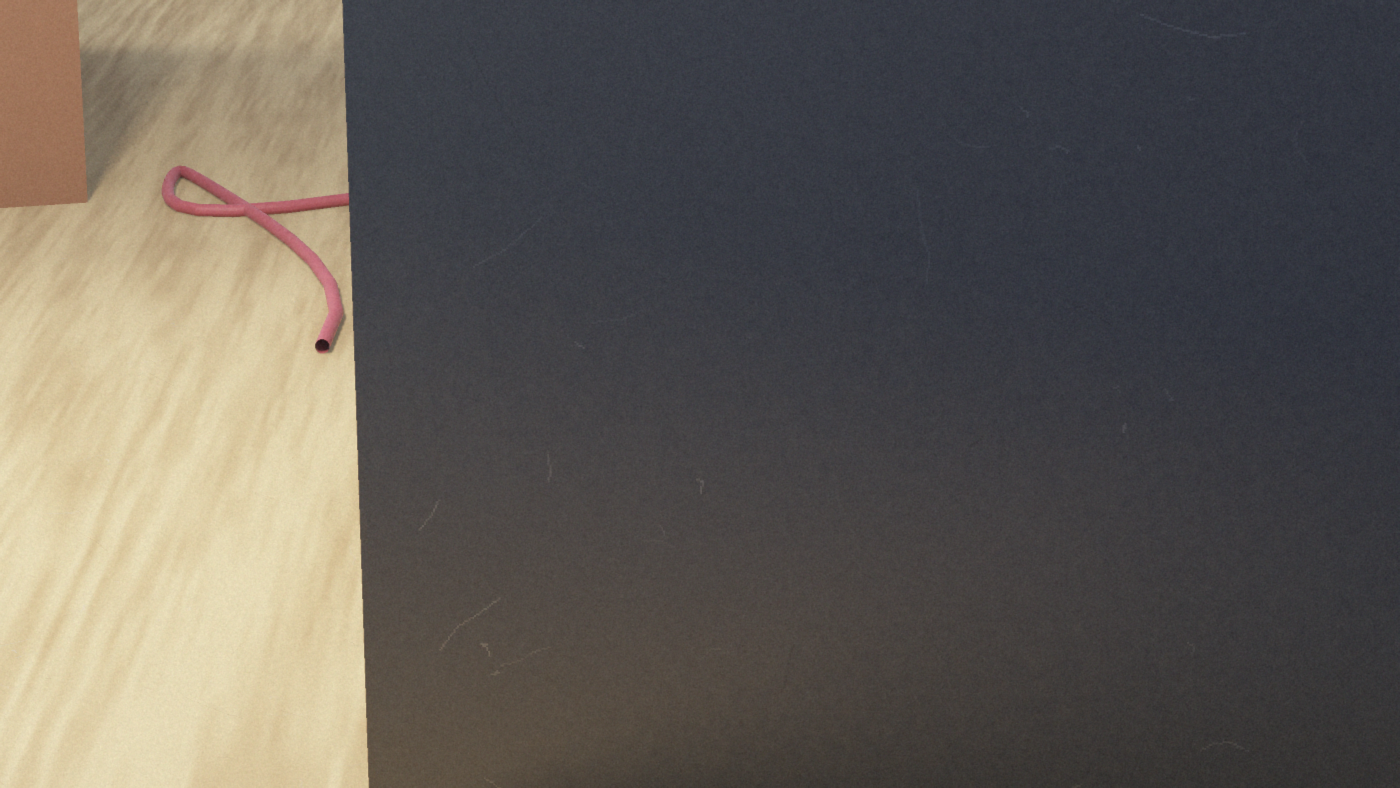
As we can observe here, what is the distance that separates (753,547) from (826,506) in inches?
0.60

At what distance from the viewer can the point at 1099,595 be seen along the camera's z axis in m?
0.610

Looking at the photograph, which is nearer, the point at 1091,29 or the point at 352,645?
the point at 1091,29

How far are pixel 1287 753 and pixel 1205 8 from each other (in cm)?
13.1

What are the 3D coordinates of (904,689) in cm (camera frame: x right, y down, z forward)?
(3.6, 5.2, 62.0)

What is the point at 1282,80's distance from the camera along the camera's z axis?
1.913ft

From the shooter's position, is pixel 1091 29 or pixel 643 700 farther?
pixel 643 700

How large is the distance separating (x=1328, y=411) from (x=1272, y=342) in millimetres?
15

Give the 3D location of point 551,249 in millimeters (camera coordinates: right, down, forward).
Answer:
(-26, -25, 611)

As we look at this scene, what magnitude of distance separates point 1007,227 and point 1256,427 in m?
0.055

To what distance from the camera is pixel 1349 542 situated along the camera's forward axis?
1.970 ft

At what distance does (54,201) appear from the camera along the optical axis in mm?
1219

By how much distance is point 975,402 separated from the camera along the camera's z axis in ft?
1.985

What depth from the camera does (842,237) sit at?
1.975 ft

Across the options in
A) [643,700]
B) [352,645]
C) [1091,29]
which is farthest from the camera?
[352,645]

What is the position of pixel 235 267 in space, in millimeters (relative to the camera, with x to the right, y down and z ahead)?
(-148, -40, 1115)

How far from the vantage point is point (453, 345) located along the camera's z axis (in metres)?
0.618

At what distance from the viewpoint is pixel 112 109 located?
4.636ft

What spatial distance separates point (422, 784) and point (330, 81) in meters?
0.869

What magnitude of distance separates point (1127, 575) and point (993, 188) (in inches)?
2.83

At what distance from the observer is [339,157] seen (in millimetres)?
1304

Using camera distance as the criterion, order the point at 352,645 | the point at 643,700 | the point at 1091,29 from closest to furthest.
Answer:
the point at 1091,29 → the point at 643,700 → the point at 352,645
